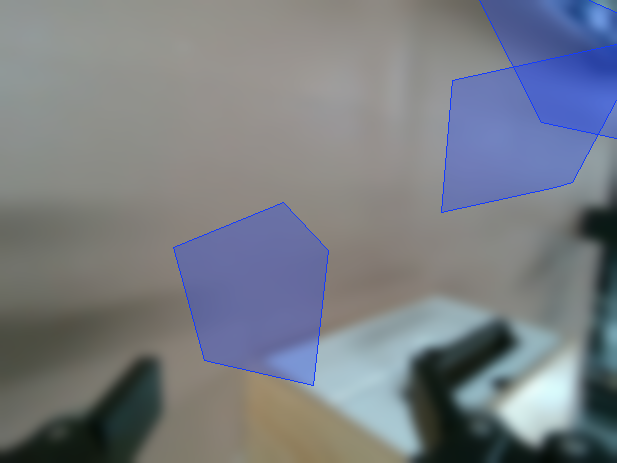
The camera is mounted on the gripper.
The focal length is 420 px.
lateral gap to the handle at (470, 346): right by 0.171 metres
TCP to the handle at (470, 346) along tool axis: 0.256 metres
